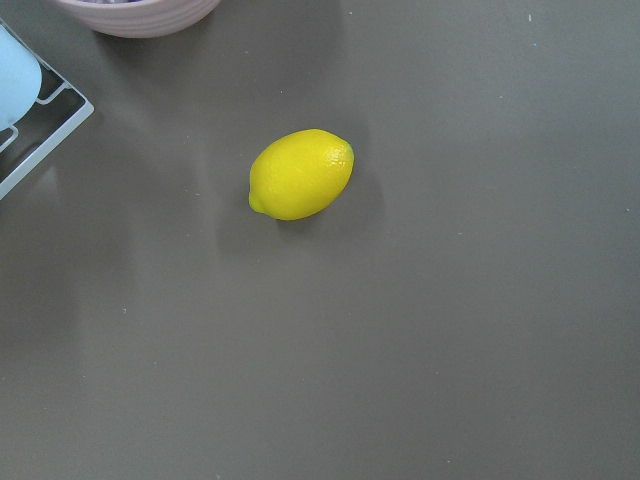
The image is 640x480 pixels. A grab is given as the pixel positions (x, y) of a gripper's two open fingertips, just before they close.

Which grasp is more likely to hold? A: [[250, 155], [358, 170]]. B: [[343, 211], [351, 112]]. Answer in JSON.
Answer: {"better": "A", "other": "slips"}

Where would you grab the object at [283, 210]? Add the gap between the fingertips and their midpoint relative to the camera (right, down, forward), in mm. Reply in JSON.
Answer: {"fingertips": [[245, 170], [356, 185]], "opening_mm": 90, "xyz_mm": [-16, -52, 375]}

